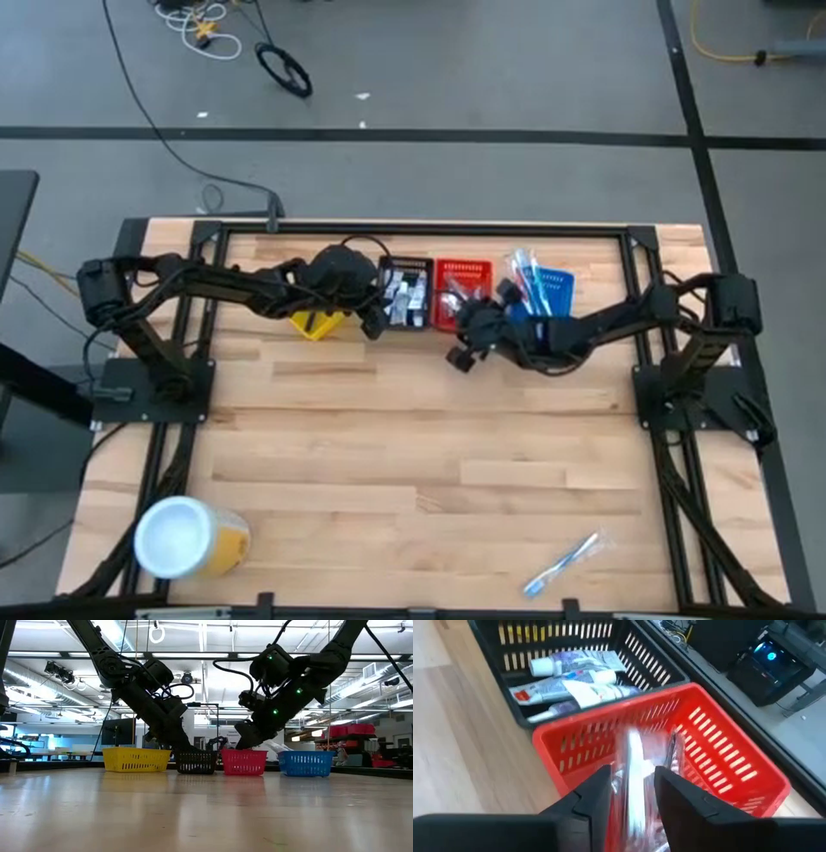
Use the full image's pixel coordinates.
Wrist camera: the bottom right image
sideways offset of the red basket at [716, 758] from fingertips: Right 78 mm
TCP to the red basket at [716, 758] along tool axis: 74 mm
